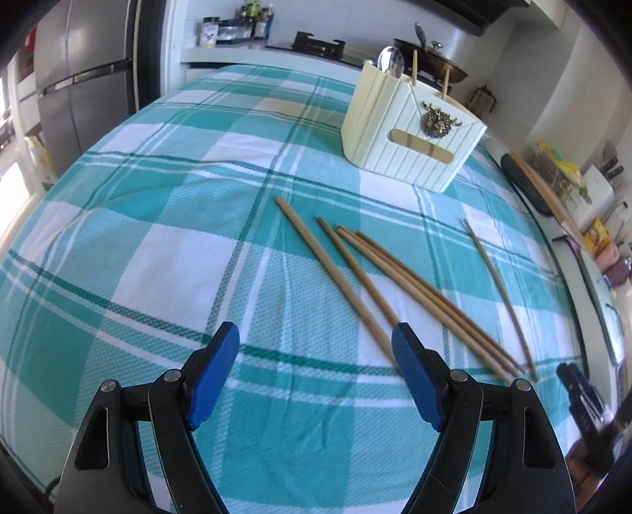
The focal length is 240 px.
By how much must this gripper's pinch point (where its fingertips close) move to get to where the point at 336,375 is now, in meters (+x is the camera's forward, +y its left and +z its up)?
(0.012, -0.015, -0.037)

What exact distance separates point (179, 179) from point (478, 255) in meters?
0.351

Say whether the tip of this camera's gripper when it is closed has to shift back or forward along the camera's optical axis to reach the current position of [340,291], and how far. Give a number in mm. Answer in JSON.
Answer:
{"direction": "forward", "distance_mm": 49}

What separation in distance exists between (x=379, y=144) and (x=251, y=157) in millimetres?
149

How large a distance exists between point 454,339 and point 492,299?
95mm

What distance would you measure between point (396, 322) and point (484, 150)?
2.564ft

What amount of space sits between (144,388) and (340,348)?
0.122 meters

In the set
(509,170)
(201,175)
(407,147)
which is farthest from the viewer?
(509,170)

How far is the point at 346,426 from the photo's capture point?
0.407 feet

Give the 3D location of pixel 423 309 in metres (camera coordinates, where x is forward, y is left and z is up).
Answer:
(0.188, -0.092, -0.040)

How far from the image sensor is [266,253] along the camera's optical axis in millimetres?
183

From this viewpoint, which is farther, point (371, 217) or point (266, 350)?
point (371, 217)

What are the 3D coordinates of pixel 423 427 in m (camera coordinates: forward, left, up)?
(0.130, -0.077, -0.116)

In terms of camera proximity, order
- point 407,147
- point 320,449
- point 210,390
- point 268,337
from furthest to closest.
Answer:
point 407,147, point 268,337, point 320,449, point 210,390

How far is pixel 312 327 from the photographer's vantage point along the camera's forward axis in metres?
0.159

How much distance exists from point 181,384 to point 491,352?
23.9cm

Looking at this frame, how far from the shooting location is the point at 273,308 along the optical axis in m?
0.160

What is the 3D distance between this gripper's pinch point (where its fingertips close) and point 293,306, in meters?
0.037

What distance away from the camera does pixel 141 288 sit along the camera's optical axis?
14.0 centimetres

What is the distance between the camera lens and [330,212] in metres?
0.227

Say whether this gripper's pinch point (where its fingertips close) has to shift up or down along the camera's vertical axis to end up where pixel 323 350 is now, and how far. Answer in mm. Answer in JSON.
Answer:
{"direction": "down", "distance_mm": 22}

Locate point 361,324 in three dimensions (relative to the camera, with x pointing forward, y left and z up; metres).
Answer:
(0.169, -0.034, -0.044)

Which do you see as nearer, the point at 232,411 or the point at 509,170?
the point at 232,411

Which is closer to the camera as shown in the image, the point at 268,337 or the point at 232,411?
the point at 232,411

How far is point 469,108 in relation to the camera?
2.866 ft

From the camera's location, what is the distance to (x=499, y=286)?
0.235m

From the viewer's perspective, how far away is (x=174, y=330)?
0.434ft
